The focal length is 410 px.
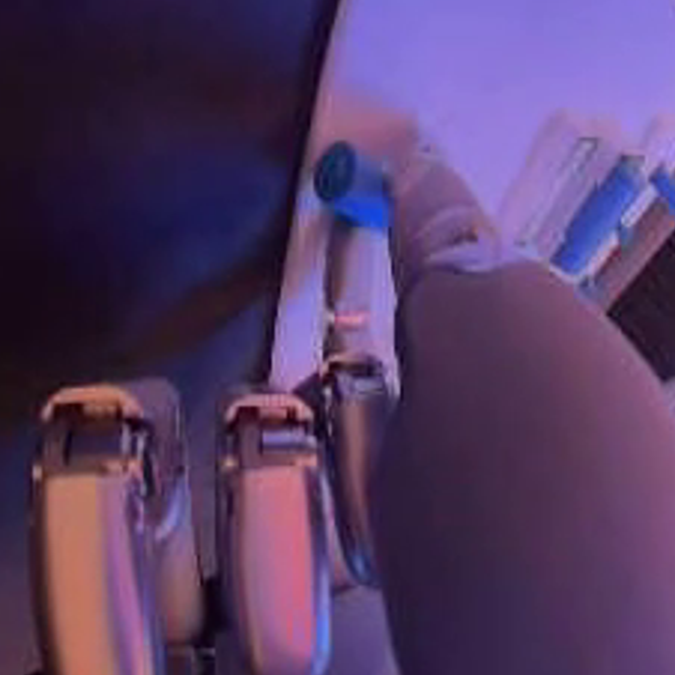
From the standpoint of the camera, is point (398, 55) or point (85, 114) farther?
point (398, 55)

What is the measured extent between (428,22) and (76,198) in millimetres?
93

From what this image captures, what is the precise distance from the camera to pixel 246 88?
0.283 ft

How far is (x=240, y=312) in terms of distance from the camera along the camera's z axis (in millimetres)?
140

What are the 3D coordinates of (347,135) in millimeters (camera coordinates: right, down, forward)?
(2, -45, 107)

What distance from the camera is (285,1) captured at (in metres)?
0.075

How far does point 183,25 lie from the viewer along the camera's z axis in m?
0.069

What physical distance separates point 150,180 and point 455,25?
0.279ft

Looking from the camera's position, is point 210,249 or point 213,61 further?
point 210,249

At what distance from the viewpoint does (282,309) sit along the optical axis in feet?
0.480

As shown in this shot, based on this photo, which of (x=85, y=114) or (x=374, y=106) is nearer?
(x=85, y=114)

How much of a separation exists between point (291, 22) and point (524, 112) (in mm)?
99

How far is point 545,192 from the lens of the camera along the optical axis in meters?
0.161

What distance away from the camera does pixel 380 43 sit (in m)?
0.090

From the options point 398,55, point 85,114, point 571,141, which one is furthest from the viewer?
point 571,141

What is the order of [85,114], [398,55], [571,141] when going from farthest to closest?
[571,141]
[398,55]
[85,114]

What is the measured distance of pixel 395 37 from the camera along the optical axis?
9.1 centimetres

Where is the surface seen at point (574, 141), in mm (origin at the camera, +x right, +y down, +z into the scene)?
(97, -68, 141)

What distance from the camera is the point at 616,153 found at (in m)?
0.151

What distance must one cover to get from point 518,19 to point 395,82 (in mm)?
45

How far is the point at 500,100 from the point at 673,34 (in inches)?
4.91

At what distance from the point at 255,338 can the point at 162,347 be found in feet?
0.119

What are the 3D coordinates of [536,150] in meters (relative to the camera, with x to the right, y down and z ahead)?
(0.085, -0.067, 0.155)
